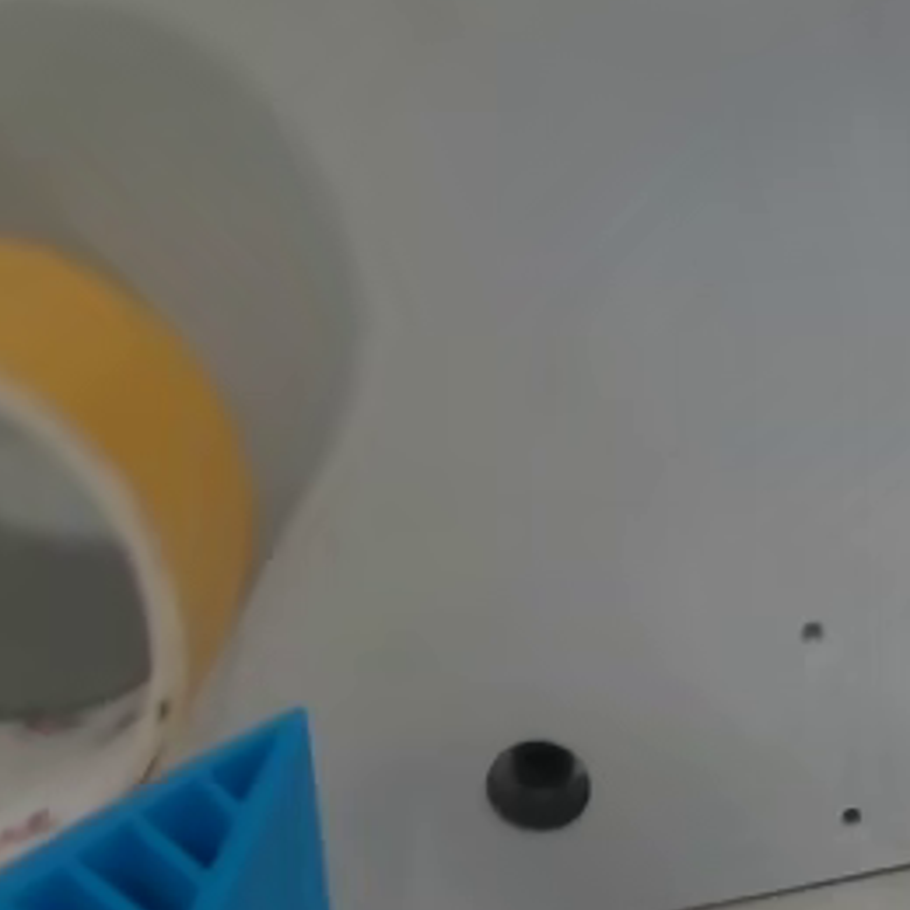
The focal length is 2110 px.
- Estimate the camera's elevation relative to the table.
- 326 mm.
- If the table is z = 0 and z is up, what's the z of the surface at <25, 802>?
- 32 mm.
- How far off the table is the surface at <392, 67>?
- 0 mm.
